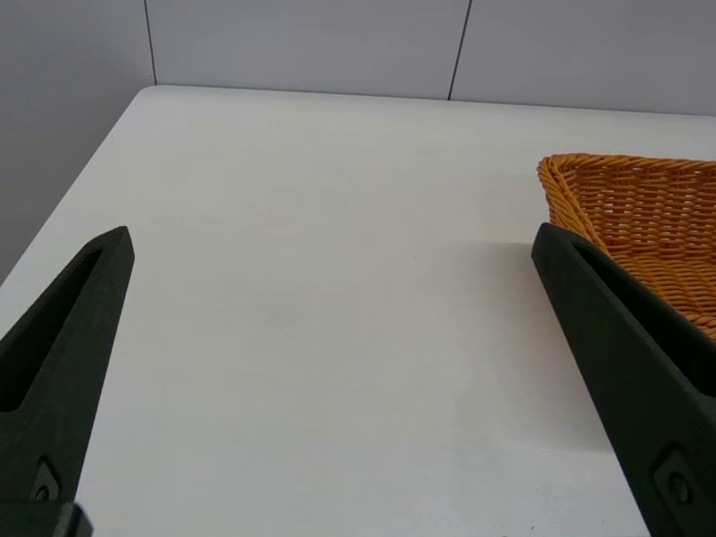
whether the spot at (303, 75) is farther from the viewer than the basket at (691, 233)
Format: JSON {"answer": true}
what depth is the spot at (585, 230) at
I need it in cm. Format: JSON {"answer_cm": 36.7}
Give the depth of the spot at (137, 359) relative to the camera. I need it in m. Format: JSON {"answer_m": 0.348}
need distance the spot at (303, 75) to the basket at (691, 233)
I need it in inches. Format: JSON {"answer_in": 19.1}
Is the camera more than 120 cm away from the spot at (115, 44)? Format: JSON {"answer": false}
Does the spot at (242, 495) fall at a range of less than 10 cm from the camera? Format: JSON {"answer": false}
